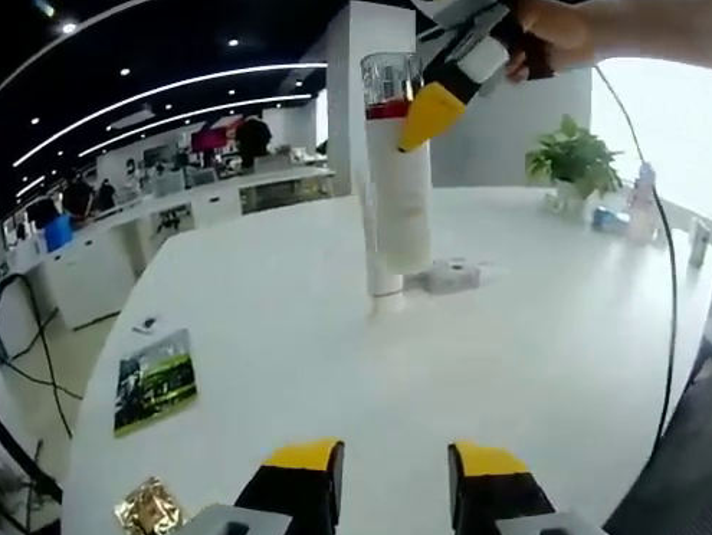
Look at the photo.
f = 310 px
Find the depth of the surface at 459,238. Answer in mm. It's roughly 661 mm from the lens.
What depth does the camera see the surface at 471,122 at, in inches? I'd estimate 111.0 in.
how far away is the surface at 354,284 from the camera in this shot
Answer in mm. That's 476 mm.
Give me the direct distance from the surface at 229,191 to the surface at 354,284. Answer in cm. About 207.7 cm.
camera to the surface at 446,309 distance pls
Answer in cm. Estimated at 38.6 cm.
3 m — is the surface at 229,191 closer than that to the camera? yes
